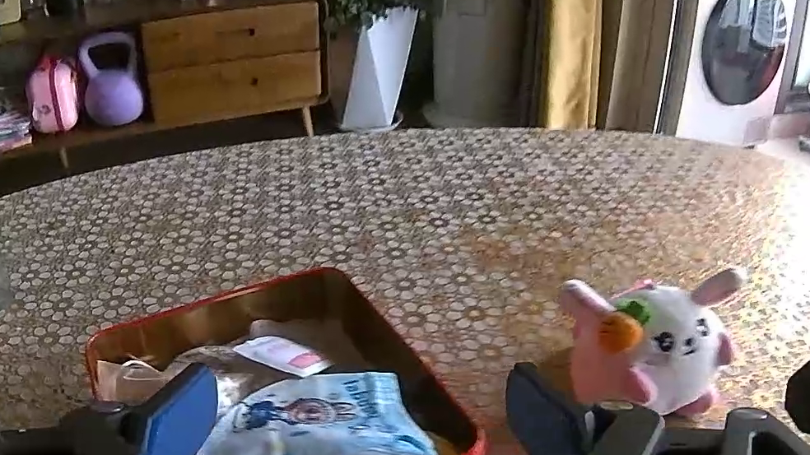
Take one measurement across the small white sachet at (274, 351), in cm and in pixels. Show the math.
True size ≈ 5.1 cm
Edges: (245, 341), (324, 370)
Size in pixels = √((324 − 245)² + (370 − 341)²) = 84 px
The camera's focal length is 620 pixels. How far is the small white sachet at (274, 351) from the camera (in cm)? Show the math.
Depth = focal length × true size / size in pixels = 620 × 5.1 / 84 = 37.6 cm
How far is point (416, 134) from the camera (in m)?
0.771
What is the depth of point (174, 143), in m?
1.781
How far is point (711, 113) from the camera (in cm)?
184.5
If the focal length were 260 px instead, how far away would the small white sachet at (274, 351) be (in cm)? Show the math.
Depth = focal length × true size / size in pixels = 260 × 5.1 / 84 = 15.8 cm
